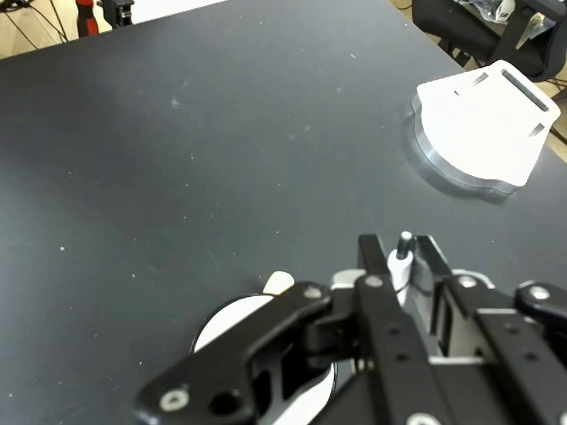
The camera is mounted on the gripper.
distance camera to the slim pen near (401, 266) - 16 centimeters.
camera range to point (15, 41) - 134 centimeters.
distance camera to point (457, 362) - 9 centimeters.
larger camera distance point (117, 207) or point (42, 386) - Point (117, 207).
distance from camera to point (363, 190) - 48 centimeters.
